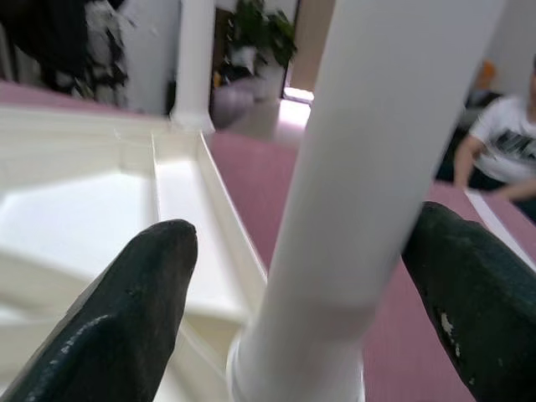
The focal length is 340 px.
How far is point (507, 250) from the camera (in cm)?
6.9
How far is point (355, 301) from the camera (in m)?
0.09
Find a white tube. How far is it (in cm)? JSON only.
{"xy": [400, 60], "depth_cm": 6.2}
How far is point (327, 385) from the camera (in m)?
0.10
